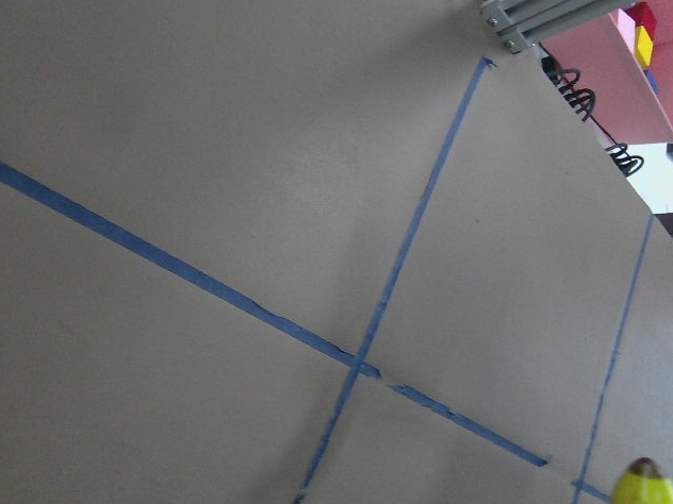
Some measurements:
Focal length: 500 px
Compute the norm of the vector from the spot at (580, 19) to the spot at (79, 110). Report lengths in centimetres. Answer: 44.8 centimetres
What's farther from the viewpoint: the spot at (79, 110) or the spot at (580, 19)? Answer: the spot at (580, 19)
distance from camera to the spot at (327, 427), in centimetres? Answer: 39.4 centimetres
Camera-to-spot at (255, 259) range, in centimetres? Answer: 36.1 centimetres
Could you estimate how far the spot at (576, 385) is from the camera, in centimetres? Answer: 60.0 centimetres
